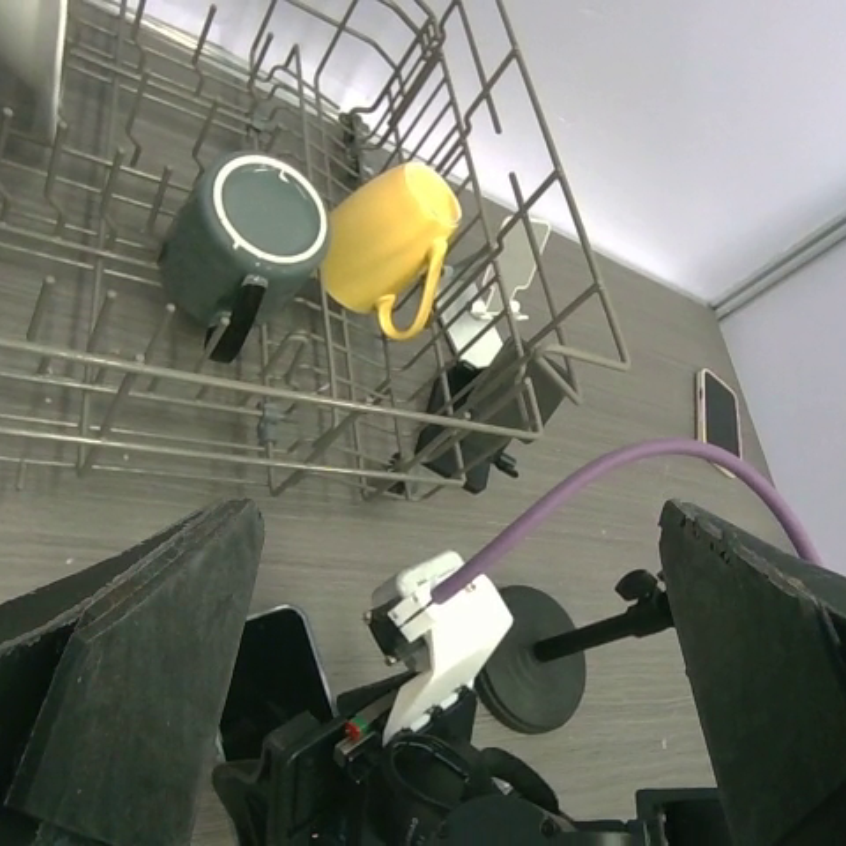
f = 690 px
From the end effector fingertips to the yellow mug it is 37.3 cm.
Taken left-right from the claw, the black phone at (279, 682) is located 11.3 cm to the left.
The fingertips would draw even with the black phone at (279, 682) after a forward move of 6.6 cm.
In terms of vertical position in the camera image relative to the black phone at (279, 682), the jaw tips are further up.
